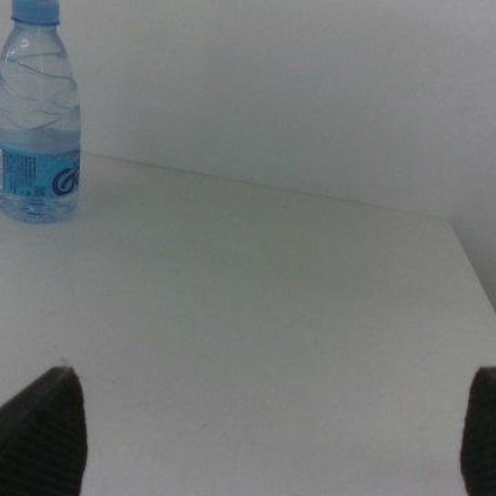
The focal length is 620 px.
Q1. How far are you from the bottle @ (36, 124)? Measure from the fingertips. Reply in plain English.
A1. 0.399 m.

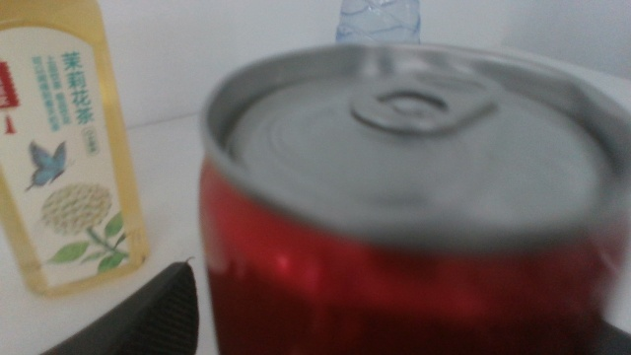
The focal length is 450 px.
Q2. How far are you from the yellow tea bottle @ (64, 148)? Measure from the fingertips. Reply in plain English.
A2. 0.135 m.

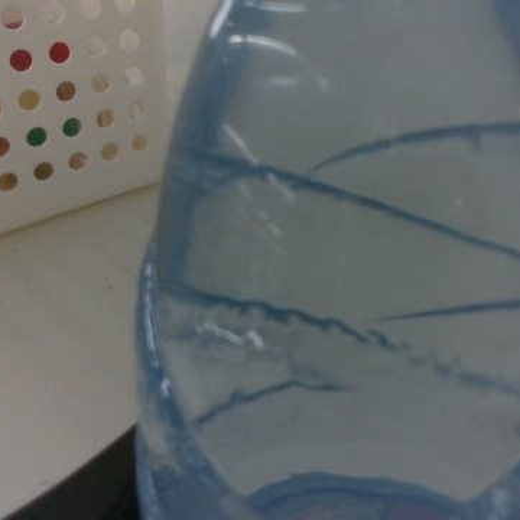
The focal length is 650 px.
Q3. How far are you from the bottle @ (376, 246)? Measure from the fingertips. Reply in plain English.
A3. 0.189 m.

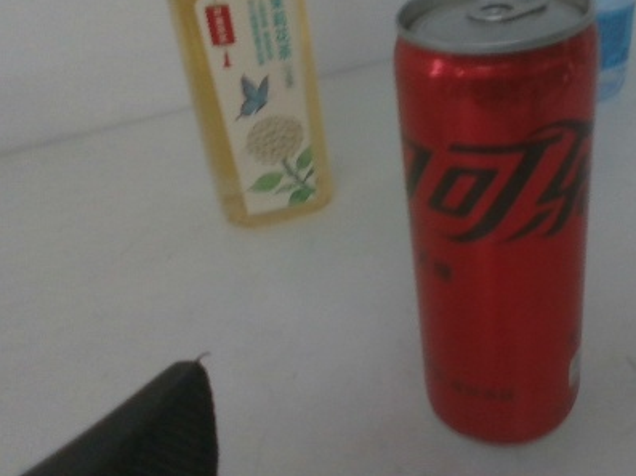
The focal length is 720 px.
Q4. How far are you from the yellow tea bottle @ (250, 79)? Measure from the fingertips. Reply in plain English.
A4. 0.255 m.

